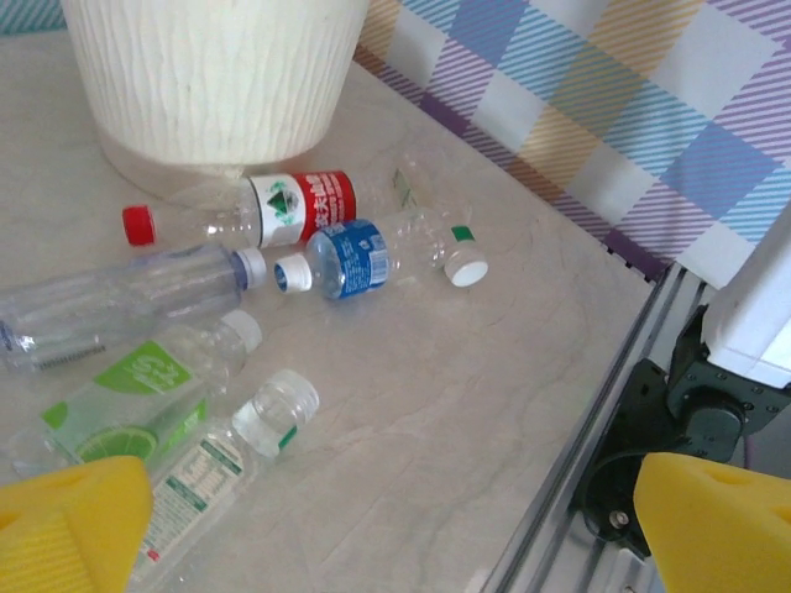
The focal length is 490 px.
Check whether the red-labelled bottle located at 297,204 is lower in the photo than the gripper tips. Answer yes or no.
No.
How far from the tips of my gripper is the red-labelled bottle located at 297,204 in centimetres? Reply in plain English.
The gap from the gripper tips to the red-labelled bottle located at 297,204 is around 35.6 cm.
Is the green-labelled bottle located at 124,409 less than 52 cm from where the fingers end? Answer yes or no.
Yes
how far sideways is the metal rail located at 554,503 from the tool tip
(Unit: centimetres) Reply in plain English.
For the fingers to line up with the metal rail located at 554,503, the hand should shift 13.3 cm to the right.
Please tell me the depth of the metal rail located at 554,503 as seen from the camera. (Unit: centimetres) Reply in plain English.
In camera coordinates, the metal rail located at 554,503 has a depth of 38.8 cm.
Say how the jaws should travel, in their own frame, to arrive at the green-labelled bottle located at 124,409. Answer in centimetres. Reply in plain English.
Measured from the fingertips in the gripper frame, the green-labelled bottle located at 124,409 lies 15.2 cm to the left, 10.6 cm down and 15.3 cm forward.
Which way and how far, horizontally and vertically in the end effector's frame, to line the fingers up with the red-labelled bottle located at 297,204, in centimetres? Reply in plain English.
To line the gripper up with the red-labelled bottle located at 297,204 in its own frame, it should move 7.9 cm to the left and 3.9 cm down.
